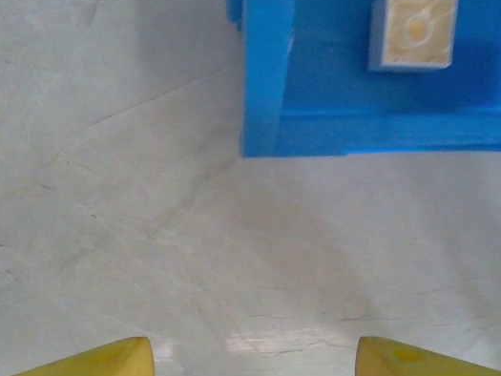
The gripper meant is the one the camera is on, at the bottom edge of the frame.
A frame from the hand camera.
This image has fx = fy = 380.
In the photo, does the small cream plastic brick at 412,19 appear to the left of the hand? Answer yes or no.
no
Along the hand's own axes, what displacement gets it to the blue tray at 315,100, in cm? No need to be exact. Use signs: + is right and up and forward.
(+3, +4, +13)
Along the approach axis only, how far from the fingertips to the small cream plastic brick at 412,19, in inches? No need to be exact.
5
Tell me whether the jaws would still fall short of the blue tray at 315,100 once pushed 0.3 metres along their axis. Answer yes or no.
no
